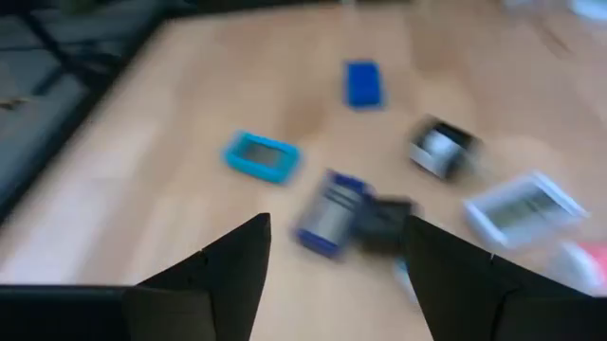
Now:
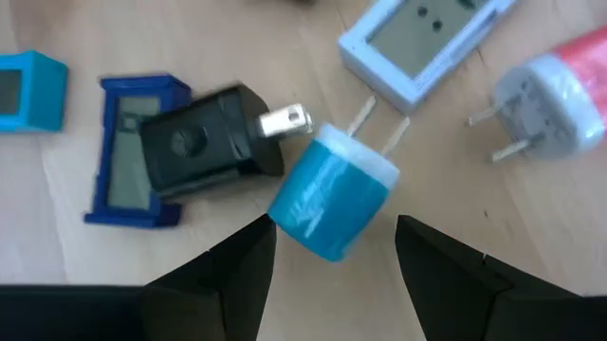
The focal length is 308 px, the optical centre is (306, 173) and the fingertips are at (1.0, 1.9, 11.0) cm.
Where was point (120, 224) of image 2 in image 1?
[308, 241]
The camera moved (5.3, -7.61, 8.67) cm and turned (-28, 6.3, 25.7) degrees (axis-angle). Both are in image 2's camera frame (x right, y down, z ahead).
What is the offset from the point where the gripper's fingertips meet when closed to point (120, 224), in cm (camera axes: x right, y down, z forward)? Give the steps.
Same point in image 1: (308, 241)
Lens distortion: small
Corrected for the turn = (308, 241) rotated by (28, -6.3, -25.7) degrees = (270, 92)
Shift in x = 270 - 120 = 150 px
Pixels from centre = 270 - 306 = -36 px
Depth = (focal length * move right - pixels from centre * move ahead) / shift = (308 * 5.3 - (-36) * 8.67) / 150 = (1632.4 - (-312.12)) / 150 = 1944.52 / 150 = 13.0 cm
Right of the camera = (x - centre x) * depth / focal length = (120 - 306) * 13.0 / 308 = -7.9 cm
Down from the camera = (y - centre y) * depth / focal length = (224 - 173) * 13.0 / 308 = 2.2 cm
From the fingertips = (right, down, depth) - fingertips = (-7.9, 2.2, 13.0) - (1.0, 1.9, 11.0) = (-8.9, 0.3, 2.0) cm
Between the fingers? no
